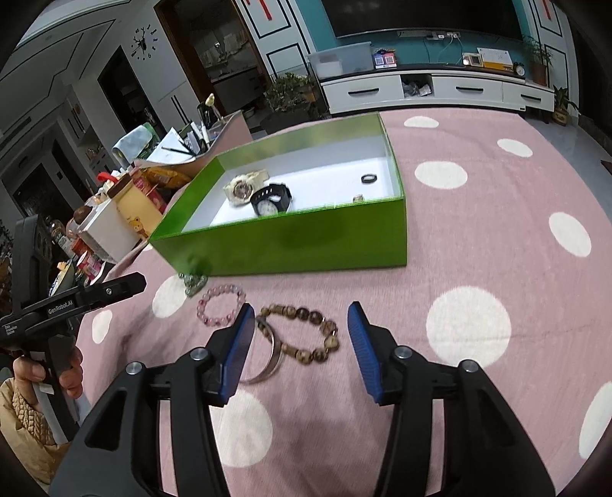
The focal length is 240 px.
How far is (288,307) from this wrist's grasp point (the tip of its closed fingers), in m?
0.068

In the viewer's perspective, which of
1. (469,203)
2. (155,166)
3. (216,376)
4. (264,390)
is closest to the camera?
(216,376)

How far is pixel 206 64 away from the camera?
9.107 ft

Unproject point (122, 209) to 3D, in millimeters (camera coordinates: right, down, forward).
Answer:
(-354, -77, 358)

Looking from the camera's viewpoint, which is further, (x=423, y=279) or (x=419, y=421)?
(x=423, y=279)

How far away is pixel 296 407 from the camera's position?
142 millimetres

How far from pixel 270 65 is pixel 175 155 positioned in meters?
1.889

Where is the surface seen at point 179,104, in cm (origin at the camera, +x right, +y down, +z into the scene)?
(-146.2, -171.7, 214.2)

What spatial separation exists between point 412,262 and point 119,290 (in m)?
0.254

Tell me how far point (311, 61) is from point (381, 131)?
5.266 ft

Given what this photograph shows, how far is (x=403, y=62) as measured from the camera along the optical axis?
133.5 centimetres

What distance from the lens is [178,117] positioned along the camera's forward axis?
7.526 feet

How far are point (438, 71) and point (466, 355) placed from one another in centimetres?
184.0

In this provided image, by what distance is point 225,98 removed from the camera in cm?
257.0

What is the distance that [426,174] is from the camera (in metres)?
0.264

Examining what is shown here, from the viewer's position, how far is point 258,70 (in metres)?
3.060

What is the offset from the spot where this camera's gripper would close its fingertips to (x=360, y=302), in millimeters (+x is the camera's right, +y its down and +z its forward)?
(46, 7, 56)

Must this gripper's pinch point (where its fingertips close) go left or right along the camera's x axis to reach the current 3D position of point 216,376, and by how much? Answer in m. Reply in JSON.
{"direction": "left", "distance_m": 0.030}

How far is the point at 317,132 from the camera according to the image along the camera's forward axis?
30.9cm

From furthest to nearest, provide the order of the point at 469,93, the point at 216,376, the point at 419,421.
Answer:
the point at 469,93 → the point at 216,376 → the point at 419,421

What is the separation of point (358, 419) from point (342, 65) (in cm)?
187.4

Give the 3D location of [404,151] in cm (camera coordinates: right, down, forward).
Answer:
(15.7, -14.9, 31.7)

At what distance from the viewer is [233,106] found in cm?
274.2

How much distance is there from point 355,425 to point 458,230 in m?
0.193

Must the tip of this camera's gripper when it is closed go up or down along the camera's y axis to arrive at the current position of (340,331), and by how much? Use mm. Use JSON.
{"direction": "down", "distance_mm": 28}

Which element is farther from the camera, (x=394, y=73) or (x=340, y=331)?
(x=394, y=73)

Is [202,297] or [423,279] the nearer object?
[423,279]
